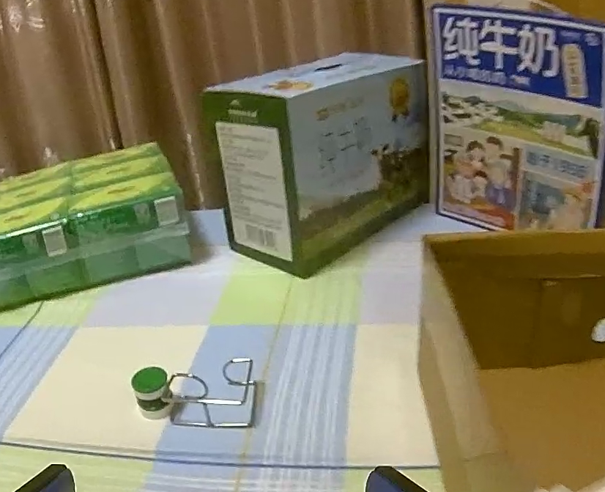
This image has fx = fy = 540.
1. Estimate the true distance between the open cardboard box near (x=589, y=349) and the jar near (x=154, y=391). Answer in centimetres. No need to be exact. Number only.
38
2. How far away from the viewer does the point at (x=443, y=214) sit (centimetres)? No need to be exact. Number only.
72
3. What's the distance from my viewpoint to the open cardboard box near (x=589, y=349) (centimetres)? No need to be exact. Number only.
44
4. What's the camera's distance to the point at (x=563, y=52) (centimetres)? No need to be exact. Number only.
52
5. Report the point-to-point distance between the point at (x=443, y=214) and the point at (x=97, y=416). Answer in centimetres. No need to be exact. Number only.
50
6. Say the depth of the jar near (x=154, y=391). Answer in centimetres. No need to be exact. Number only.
41
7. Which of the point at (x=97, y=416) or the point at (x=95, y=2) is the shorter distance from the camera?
point at (x=97, y=416)
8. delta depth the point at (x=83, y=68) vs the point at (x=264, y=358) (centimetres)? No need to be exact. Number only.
102
